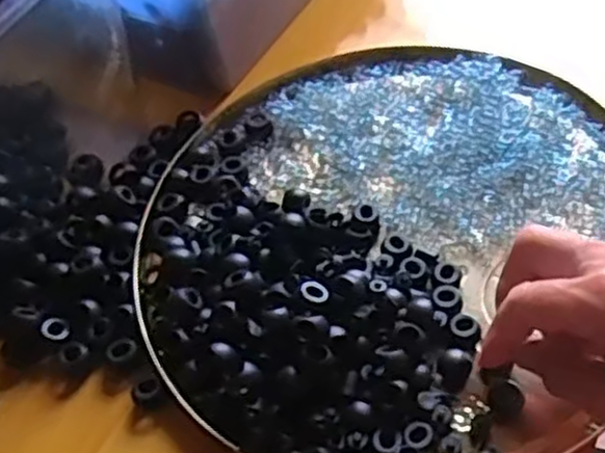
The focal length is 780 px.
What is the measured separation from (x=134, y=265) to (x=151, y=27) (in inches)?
5.99

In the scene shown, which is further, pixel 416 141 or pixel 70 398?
pixel 416 141

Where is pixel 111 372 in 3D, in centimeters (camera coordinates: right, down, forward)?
(-9.5, 7.5, 41.1)

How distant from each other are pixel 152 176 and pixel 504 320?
9.45 inches

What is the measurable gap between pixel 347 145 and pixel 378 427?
0.186 meters

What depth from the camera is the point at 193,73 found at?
52.7cm

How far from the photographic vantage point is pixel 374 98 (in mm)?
501

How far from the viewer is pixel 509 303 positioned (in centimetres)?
32.7

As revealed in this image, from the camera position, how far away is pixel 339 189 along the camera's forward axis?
461mm

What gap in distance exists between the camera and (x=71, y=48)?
543 mm

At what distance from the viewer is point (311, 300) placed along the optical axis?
1.252 ft

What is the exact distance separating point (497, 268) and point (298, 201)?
119 mm

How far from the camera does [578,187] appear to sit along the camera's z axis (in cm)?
43.4

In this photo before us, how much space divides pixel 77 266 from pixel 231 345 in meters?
0.100

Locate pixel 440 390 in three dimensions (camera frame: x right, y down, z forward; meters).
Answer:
(0.069, 0.082, 0.378)

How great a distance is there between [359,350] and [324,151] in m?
0.149

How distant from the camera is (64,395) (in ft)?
1.359

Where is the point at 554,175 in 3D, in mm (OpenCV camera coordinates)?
(148, -30, 440)

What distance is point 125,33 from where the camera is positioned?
0.504m
